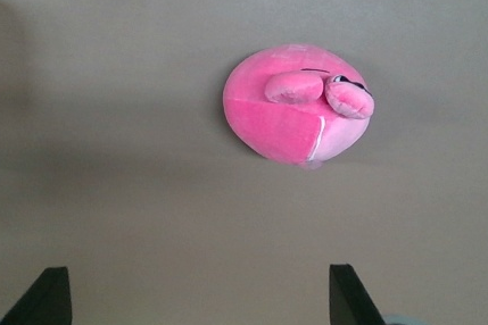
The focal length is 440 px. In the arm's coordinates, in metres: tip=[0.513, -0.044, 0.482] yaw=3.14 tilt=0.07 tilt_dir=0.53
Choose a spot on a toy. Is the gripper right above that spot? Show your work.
Toy: at (294, 105)
Where the gripper would land: (235, 114)
Error right in the image: about 0.069 m
Error up in the image: about 0.019 m
Image right, in the arm's axes = (cos(yaw), sin(yaw)) = (cos(3.14), sin(3.14)) = (-1.000, 0.002)
Image up, in the arm's axes = (-sin(yaw), cos(yaw)) = (-0.002, -1.000)
Move = error right * image right + error up * image up = 0.069 * (-1.000, 0.002) + 0.019 * (-0.002, -1.000) = (-0.069, -0.019) m
New position = tip + move = (0.513, -0.044) + (-0.069, -0.019) = (0.444, -0.063) m
Distance to move = sqrt((-0.069)^2 + (-0.019)^2) = 0.072 m
Lined up (within 0.02 m)? 0.072 >= 0.02, so no
